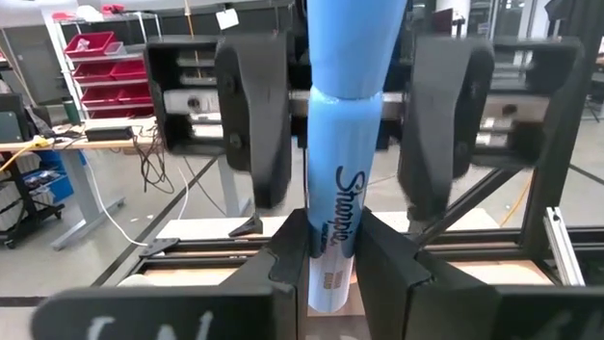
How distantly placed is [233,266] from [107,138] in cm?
169.6

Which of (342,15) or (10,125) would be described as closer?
(342,15)

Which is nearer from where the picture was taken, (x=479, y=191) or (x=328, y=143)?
(x=328, y=143)

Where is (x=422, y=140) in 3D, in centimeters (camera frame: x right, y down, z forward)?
(3.3, -0.8, 8.5)

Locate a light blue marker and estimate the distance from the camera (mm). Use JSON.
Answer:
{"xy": [333, 203], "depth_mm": 84}

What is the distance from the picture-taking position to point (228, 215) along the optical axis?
2.337m

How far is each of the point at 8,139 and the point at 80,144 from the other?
57.6cm

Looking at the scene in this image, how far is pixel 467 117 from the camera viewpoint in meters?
0.123

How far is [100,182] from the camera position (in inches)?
129.28

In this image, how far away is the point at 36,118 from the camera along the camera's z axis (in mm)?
2087

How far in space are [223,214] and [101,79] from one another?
2.863 meters

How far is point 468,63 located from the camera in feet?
0.372

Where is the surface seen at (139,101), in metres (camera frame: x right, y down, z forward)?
(-2.120, -0.889, 4.064)

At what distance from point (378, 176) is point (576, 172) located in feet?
5.731

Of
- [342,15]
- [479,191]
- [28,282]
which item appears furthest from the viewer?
[28,282]

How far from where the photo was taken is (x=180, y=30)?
441.2cm

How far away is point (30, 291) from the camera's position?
1.848m

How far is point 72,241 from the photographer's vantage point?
230.5 cm
